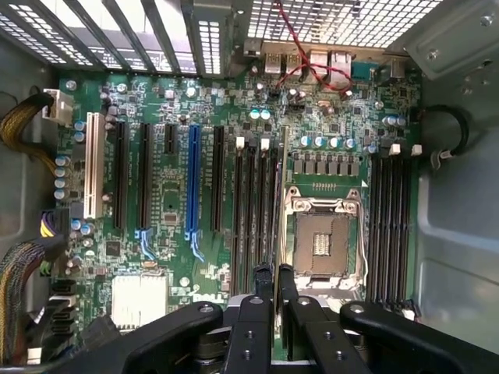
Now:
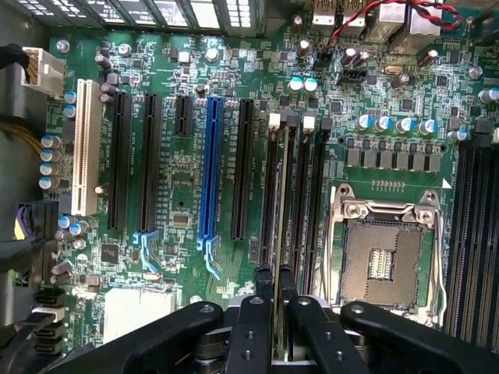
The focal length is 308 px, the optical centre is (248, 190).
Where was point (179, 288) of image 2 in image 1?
[171, 272]
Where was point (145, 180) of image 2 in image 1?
[142, 189]
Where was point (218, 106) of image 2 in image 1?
[198, 131]
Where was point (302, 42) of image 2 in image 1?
[258, 84]
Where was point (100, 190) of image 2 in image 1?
[107, 198]
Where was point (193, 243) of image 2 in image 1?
[181, 236]
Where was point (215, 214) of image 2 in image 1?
[198, 213]
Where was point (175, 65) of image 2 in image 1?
[162, 100]
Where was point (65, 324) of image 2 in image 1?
[77, 308]
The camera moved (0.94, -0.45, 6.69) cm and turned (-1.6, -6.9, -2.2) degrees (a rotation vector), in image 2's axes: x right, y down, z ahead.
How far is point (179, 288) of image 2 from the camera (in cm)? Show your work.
In image 1: (171, 272)
Lens distortion: small
Without the rotation = (171, 272) rotated by (1.6, 6.9, 2.2) degrees = (207, 259)
Shift in y = 259 - 288 = -29 px
Pixels from centre = 259 - 190 = 69 px
Depth = (focal length * move down - pixels from centre * move ahead) / shift = (308 * (-0.45) - 69 * 6.69) / (-29) = (-138.6 - 461.61) / (-29) = -600.21 / (-29) = 20.7 cm
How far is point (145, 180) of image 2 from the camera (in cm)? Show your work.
In image 1: (142, 189)
Lens distortion: small
Without the rotation = (142, 189) rotated by (1.6, 6.9, 2.2) degrees = (182, 177)
Shift in x = 182 - 145 = 37 px
Pixels from centre = 182 - 248 = -66 px
Depth = (focal length * move right - pixels from centre * move ahead) / shift = (308 * 0.94 - (-66) * 6.69) / 37 = (289.52 - (-441.54)) / 37 = 731.06 / 37 = 19.8 cm
